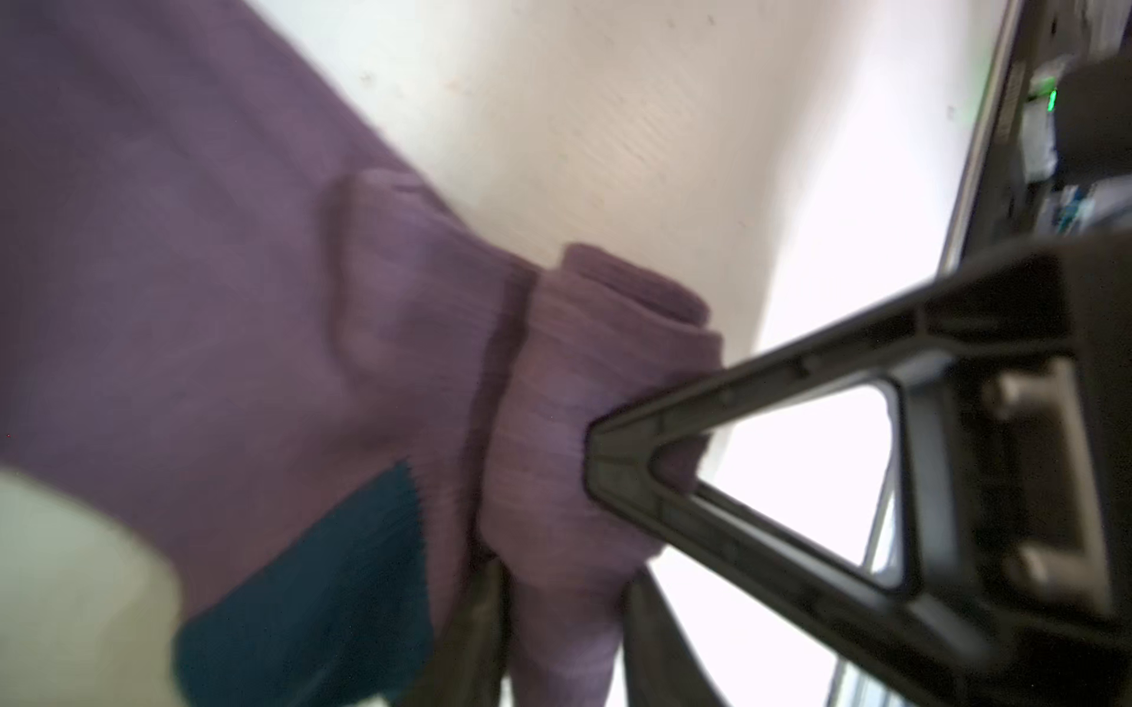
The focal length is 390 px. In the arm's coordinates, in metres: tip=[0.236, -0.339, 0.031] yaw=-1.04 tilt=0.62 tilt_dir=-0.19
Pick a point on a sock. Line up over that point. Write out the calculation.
Sock: at (583, 555)
Going straight down, the gripper lands at: (562, 581)
Error right in the image ≈ 0.000 m
Error up in the image ≈ 0.010 m
Image right, in the arm's axes = (cos(yaw), sin(yaw)) = (cos(-1.04), sin(-1.04)) = (0.506, -0.862)
Image up, in the arm's axes = (-sin(yaw), cos(yaw)) = (0.862, 0.506)
Move = error right · image right + error up · image up = 0.000 · (0.506, -0.862) + 0.010 · (0.862, 0.506) = (0.009, 0.005) m
Target = tip + move = (0.236, -0.339) + (0.009, 0.005) = (0.245, -0.334) m
Length of the move = √(0.009² + 0.005²) = 0.010 m
Lined up to begin with (within 0.02 m)? 0.010 < 0.02, so yes
